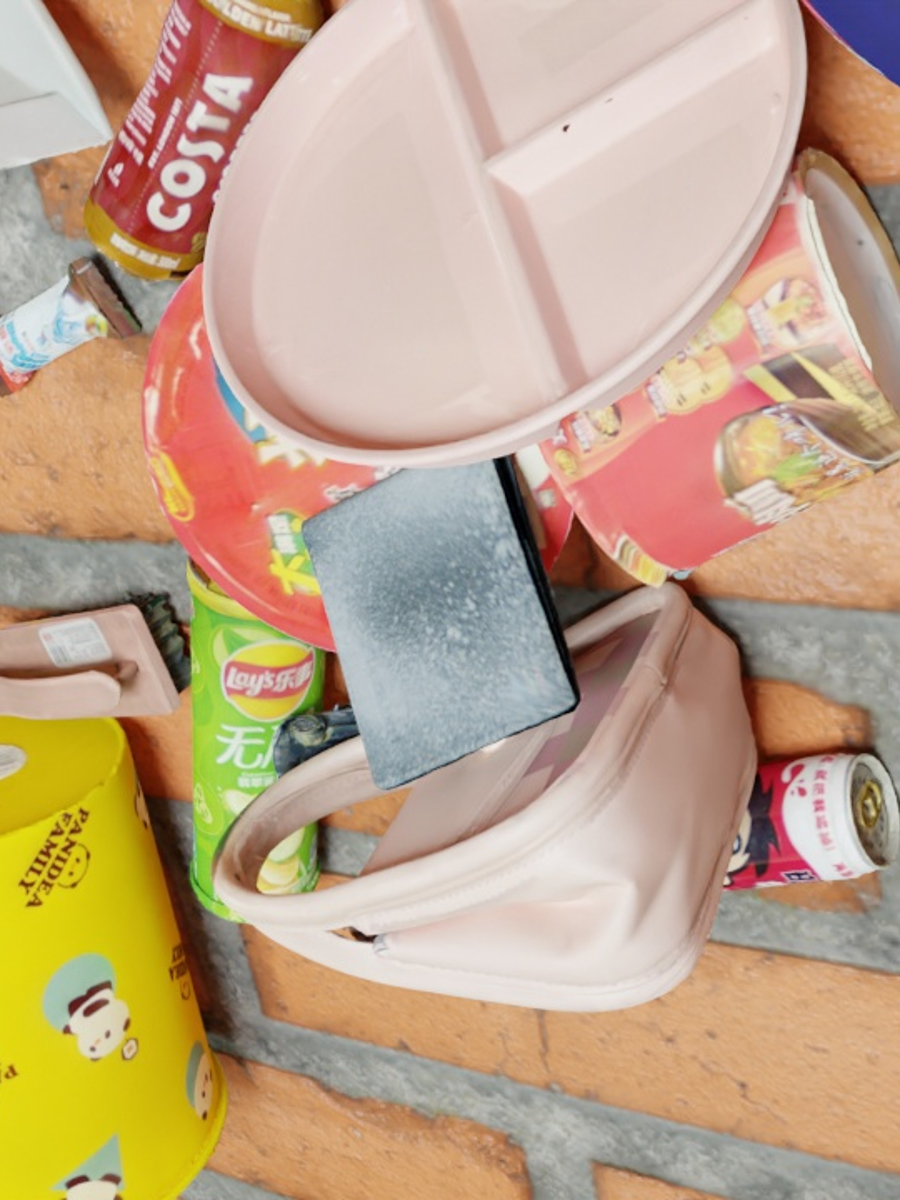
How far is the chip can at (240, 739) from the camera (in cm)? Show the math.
Opposite edges: (214, 584), (219, 918)
Actual size across the line of sight ≈ 17.3 cm
Size in pixels = sqrt((219 - 214)^2 + (918 - 584)^2) = 334 px
Focal length ≈ 1530 px
Depth = focal length * actual size / size in pixels = 1530 * 17.3 / 334 = 79.2 cm
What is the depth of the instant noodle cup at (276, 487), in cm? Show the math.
Opposite edges: (150, 345), (556, 560)
Actual size across the line of sight ≈ 19.6 cm
Size in pixels = sqrt((556 - 150)^2 + (560 - 345)^2) = 459 px
Depth = focal length * actual size / size in pixels = 1530 * 19.6 / 459 = 65.3 cm
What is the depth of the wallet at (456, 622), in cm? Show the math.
Opposite edges: (403, 469), (479, 749)
Actual size across the line of sight ≈ 11.4 cm
Size in pixels = sqrt((479 - 403)^2 + (749 - 469)^2) = 290 px
Depth = focal length * actual size / size in pixels = 1530 * 11.4 / 290 = 60.1 cm
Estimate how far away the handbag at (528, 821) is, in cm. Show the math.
Opposite edges: (226, 908), (735, 643)
Actual size across the line of sight ≈ 24.2 cm
Size in pixels = sqrt((735 - 226)^2 + (908 - 643)^2) = 574 px
Depth = focal length * actual size / size in pixels = 1530 * 24.2 / 574 = 64.5 cm
